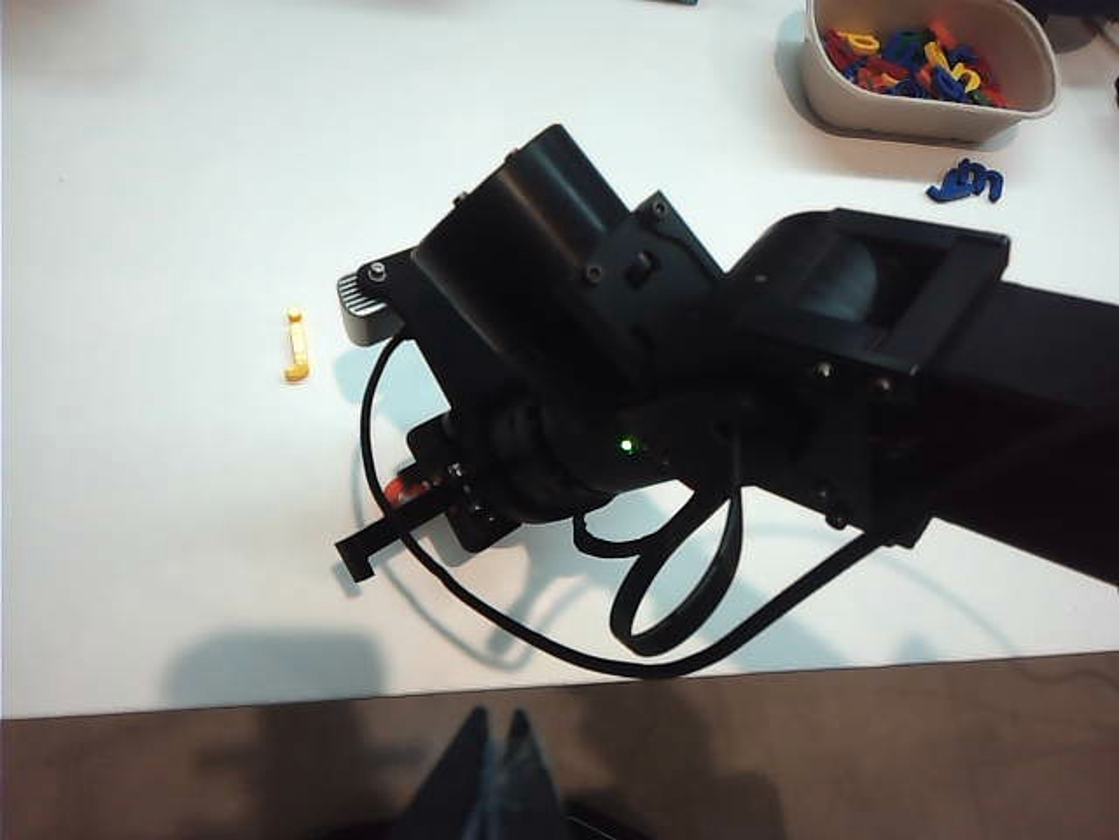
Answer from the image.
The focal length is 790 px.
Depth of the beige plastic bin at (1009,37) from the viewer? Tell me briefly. From the viewpoint of this photo, the beige plastic bin at (1009,37) is 58.1 centimetres away.
